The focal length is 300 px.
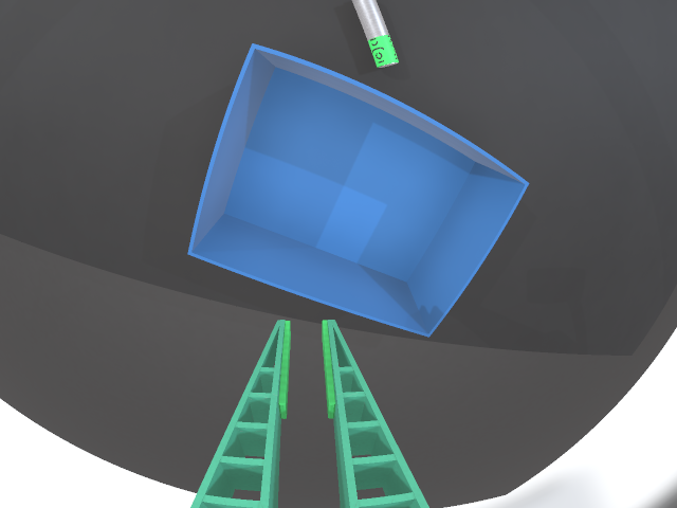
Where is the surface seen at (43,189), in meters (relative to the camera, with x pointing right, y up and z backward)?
(-0.277, 0.062, -0.183)

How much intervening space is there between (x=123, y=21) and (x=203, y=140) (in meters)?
0.123

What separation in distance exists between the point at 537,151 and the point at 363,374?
5.199ft

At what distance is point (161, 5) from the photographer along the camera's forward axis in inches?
5.24

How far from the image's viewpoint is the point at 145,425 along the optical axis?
192.1 cm

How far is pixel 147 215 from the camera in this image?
20.5 cm

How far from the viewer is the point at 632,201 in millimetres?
219

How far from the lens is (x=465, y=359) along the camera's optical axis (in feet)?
5.243

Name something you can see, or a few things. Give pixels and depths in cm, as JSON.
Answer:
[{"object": "battery", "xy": [376, 33], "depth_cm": 14.7}, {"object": "bin", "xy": [348, 195], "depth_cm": 20.6}]

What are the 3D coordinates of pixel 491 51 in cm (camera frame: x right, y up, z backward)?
(11.2, 14.3, -16.2)

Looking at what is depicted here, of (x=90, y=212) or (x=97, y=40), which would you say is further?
(x=90, y=212)

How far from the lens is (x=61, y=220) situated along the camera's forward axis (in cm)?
19.9

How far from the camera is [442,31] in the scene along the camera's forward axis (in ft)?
0.515

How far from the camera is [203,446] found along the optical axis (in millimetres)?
2029

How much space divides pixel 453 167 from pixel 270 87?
0.136 metres

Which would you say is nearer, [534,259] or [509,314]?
[534,259]

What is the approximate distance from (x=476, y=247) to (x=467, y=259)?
10 mm

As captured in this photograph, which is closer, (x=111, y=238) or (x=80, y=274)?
(x=111, y=238)
